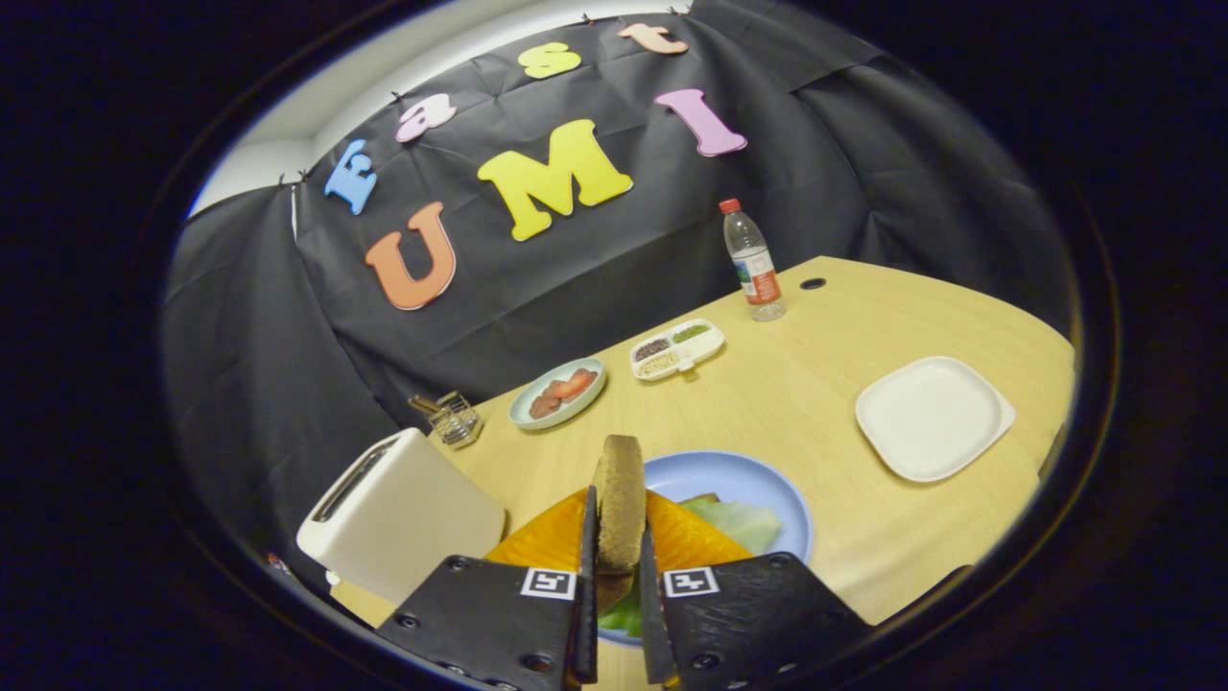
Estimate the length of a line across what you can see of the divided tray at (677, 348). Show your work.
Real size ≈ 17.1 cm
Edge pixels: (632, 370), (721, 330)
Size in pixels = √((721 - 632)² + (370 - 330)²) = 98 px
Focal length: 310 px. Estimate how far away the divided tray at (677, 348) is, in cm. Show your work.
Distance from the camera = focal length × real size / size in pixels = 310 × 17.1 / 98 = 54.1 cm
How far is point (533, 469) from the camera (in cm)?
38.1
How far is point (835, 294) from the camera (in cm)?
45.6
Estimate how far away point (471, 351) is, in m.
0.823
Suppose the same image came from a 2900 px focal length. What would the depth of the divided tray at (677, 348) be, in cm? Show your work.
Distance from the camera = focal length × real size / size in pixels = 2900 × 17.1 / 98 = 506.0 cm
